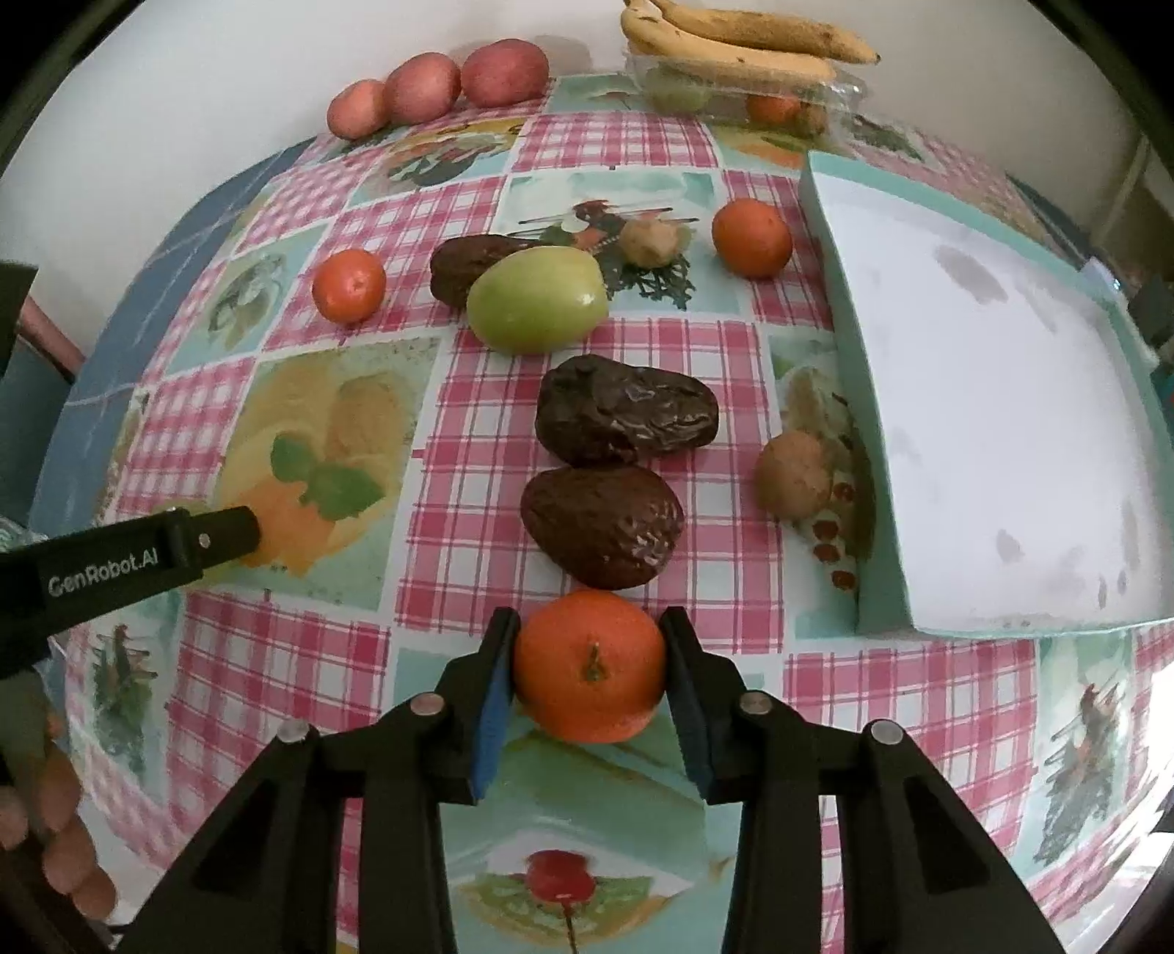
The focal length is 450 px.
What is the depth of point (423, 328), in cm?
17.7
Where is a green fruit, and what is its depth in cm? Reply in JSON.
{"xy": [536, 303], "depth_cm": 13.6}
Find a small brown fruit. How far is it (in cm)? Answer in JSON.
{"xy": [792, 478], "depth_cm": 11.7}
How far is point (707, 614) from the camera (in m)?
0.127
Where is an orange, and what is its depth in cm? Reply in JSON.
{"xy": [588, 657], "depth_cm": 9.4}
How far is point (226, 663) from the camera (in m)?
0.132
